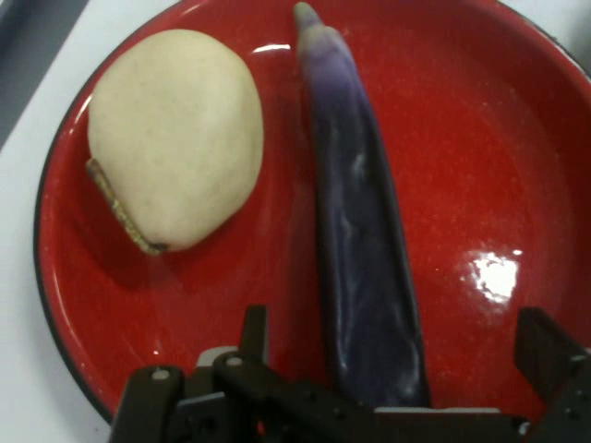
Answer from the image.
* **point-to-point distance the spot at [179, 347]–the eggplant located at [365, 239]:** 3.6 inches
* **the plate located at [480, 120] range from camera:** 10.5 inches
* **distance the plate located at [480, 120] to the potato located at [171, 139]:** 5.8 inches
